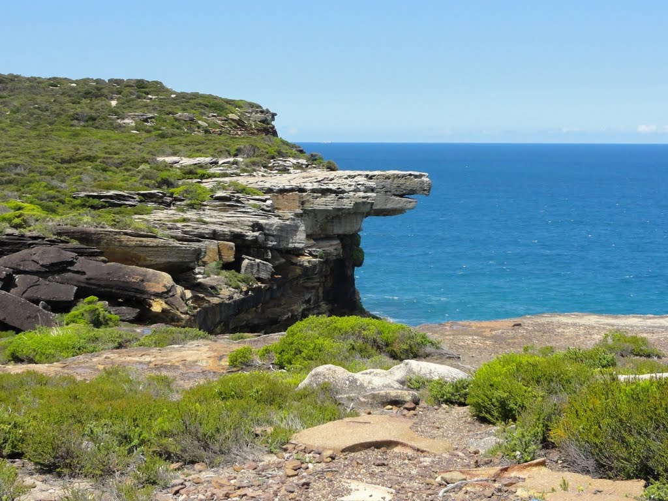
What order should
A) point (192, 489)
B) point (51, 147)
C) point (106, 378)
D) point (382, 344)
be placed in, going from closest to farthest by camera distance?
1. point (192, 489)
2. point (106, 378)
3. point (382, 344)
4. point (51, 147)

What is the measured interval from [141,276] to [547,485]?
17.0 meters

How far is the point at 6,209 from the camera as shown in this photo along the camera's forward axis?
23.4 metres

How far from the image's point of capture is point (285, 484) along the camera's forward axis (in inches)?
251

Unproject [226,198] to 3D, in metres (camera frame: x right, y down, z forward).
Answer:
(-4.73, -2.29, 27.31)

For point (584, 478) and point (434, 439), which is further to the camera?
point (434, 439)

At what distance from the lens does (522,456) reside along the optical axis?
7.05m

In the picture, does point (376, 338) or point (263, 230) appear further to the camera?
point (263, 230)

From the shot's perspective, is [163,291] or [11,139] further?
[11,139]

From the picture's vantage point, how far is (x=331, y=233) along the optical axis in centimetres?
3241

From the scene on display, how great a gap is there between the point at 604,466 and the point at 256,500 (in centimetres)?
363

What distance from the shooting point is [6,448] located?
716cm

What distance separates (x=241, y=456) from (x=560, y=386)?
4.60 m

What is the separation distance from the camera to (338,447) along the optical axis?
286 inches

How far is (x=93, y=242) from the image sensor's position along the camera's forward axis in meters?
21.9

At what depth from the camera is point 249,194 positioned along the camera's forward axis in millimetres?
28750

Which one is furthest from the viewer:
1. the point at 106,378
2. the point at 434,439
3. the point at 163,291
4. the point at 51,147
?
the point at 51,147

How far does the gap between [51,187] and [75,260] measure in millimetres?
9654

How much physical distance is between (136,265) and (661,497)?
19.6 metres

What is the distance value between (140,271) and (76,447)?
14.7 metres

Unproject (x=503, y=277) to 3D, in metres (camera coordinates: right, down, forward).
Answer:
(14.69, 2.34, 53.56)

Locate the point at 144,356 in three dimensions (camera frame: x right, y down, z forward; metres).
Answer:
(-4.56, 2.55, 14.89)

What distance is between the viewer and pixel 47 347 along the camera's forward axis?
1534cm
